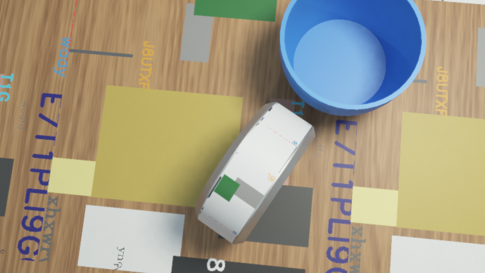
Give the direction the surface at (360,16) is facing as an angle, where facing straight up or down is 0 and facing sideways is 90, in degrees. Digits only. 72
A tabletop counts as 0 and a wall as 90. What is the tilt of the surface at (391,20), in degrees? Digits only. 81
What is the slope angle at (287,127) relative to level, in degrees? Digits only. 43
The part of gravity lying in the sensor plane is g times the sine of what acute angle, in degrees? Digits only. 8
